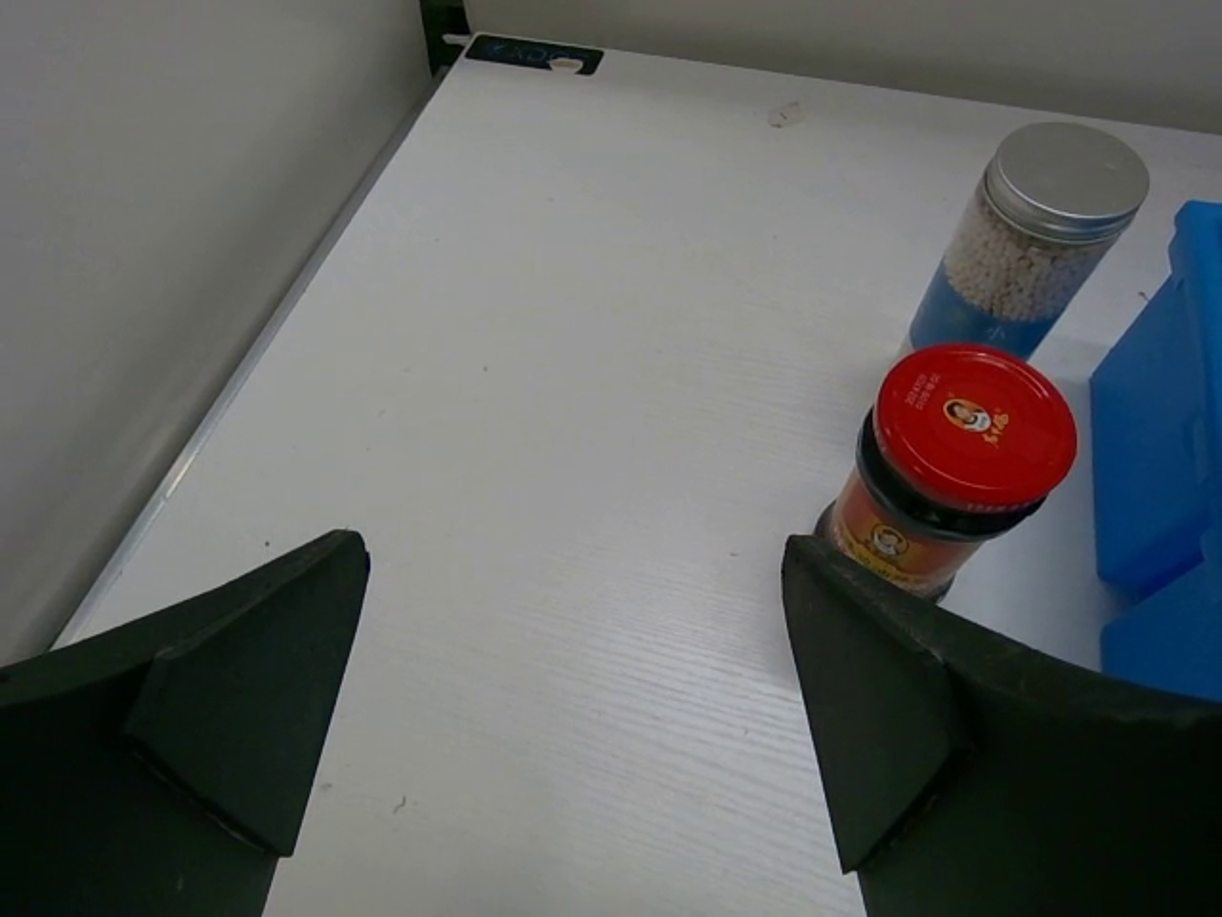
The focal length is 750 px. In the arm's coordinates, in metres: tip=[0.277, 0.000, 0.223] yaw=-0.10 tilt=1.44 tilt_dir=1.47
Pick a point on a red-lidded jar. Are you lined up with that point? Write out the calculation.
Red-lidded jar: at (969, 438)
Spot straight below the gripper: (592, 758)
Error right in the picture ~ 0.129 m
Error up in the picture ~ 0.076 m
Picture right, in the arm's axes = (cos(yaw), sin(yaw)) = (cos(-0.10), sin(-0.10)) = (0.995, -0.100)
Picture up, in the arm's axes = (-sin(yaw), cos(yaw)) = (0.100, 0.995)
Move = error right * picture right + error up * picture up = 0.129 * (0.995, -0.100) + 0.076 * (0.100, 0.995) = (0.136, 0.063) m
Goal = tip + move = (0.277, 0.000) + (0.136, 0.063) = (0.413, 0.063) m
Distance to move = sqrt(0.136**2 + 0.063**2) = 0.150 m
Lined up (within 0.02 m)? 0.150 >= 0.02, so no
